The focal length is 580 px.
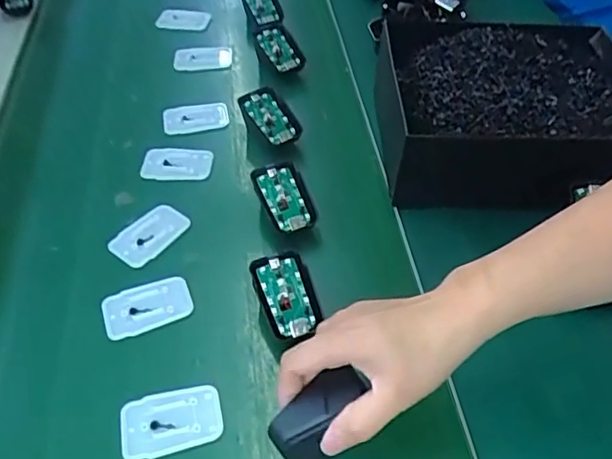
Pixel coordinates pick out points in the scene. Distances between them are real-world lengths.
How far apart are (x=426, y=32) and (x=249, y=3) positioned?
0.27m

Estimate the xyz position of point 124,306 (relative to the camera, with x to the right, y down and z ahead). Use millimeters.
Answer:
(-149, 63, 471)

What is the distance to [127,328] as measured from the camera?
0.46m

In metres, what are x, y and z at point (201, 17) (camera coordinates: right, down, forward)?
(-0.139, -0.284, 0.768)

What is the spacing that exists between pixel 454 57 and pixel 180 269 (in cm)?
32.4

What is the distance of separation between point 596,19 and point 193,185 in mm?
746

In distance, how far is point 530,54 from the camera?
58.4 centimetres

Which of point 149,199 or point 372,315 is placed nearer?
point 372,315

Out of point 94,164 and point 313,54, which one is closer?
point 94,164

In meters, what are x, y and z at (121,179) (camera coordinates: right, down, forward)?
(-0.195, -0.053, 0.608)

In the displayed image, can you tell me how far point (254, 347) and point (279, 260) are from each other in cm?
7.1

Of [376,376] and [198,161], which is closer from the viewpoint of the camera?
[376,376]

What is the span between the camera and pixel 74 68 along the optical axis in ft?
2.17

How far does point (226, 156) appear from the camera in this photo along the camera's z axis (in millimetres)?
599

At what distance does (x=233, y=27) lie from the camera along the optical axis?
752 mm

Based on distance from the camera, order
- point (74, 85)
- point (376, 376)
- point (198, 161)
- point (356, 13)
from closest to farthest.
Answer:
point (376, 376), point (198, 161), point (74, 85), point (356, 13)

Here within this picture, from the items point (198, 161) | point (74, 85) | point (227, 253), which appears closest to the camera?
point (227, 253)

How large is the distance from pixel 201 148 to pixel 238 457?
0.32 metres

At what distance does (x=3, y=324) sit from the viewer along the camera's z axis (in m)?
0.55

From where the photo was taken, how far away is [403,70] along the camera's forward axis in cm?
55.7

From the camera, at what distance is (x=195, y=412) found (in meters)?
0.41

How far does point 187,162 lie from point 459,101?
0.27 metres

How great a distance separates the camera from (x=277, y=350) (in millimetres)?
434
